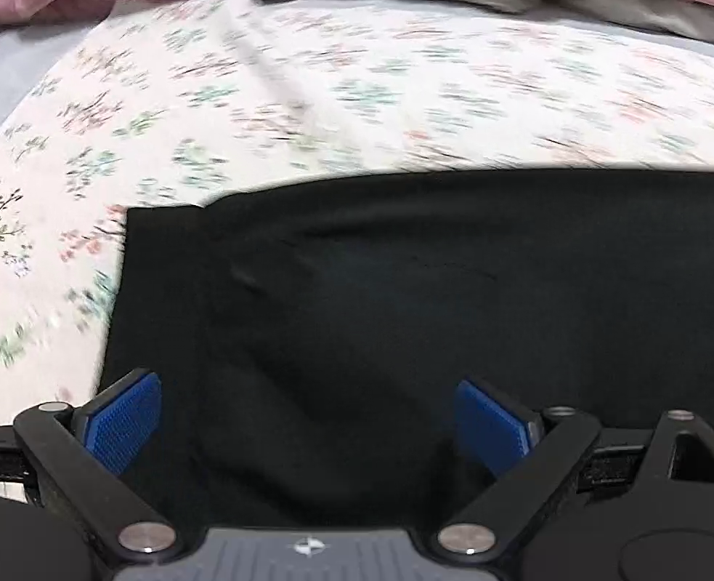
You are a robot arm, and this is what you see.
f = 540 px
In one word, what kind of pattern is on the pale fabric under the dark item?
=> Floral
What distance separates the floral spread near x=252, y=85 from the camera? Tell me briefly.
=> Depth: 35.8 cm.
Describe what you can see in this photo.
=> A gripper with blue pads on its two jaws is open above a piece of black clothing. The clothing is laid out on a pale fabric with a pattern of small pink and green flowers. Some pinkish and greyish fabric shows along the top edge.
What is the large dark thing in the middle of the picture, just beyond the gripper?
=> A black cloth garment
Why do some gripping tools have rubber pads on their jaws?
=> Rubber pads add friction and cushioning, so the tool can hold things firmly without slipping or scratching them.
